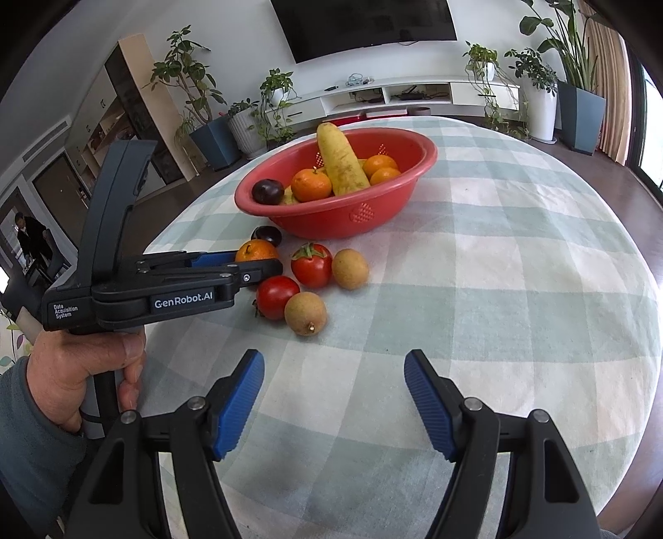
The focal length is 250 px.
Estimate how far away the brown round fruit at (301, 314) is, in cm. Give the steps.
Physical span: about 2.6 cm
Opposite edges: (285, 319), (325, 308)
Apparent span = sqrt((325 - 285)^2 + (319 - 308)^2) = 41 px
Distance from the camera = focal length * physical span / apparent span = 250 * 2.6 / 41 = 15.9 cm
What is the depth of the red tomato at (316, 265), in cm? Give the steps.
Physical span: about 2.8 cm
Opposite edges: (291, 264), (331, 266)
Apparent span = sqrt((331 - 291)^2 + (266 - 264)^2) = 40 px
Distance from the camera = focal length * physical span / apparent span = 250 * 2.8 / 40 = 17.5 cm
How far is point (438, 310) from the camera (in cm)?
14.9
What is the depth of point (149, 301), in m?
0.106
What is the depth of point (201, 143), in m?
1.985
